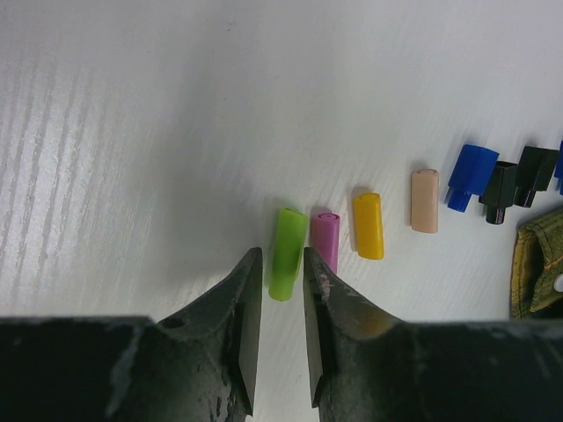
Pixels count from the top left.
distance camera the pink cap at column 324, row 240 15.2 cm
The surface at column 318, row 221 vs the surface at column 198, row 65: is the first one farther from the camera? yep
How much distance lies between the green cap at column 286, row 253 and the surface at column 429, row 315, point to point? 11.1 cm
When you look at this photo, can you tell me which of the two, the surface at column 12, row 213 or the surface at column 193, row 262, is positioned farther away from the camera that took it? the surface at column 193, row 262
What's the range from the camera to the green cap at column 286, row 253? 14.5 cm
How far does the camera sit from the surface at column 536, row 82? 17.5 cm
